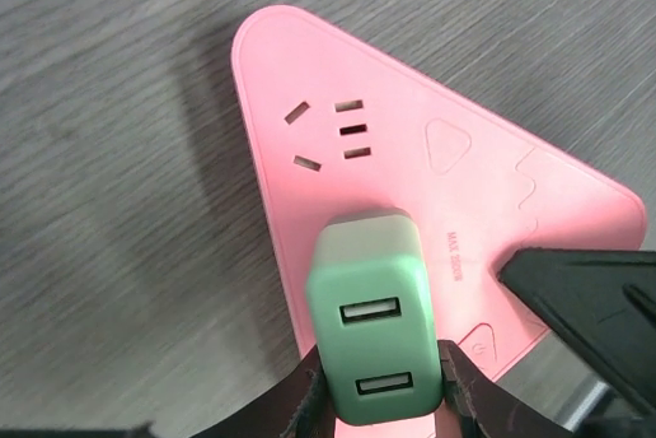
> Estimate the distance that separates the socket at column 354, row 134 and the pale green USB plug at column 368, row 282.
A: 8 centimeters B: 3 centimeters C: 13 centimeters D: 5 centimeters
D: 5 centimeters
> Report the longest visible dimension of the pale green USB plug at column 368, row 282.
5 centimeters
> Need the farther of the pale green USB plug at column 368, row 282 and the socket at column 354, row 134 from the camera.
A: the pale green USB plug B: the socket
B: the socket
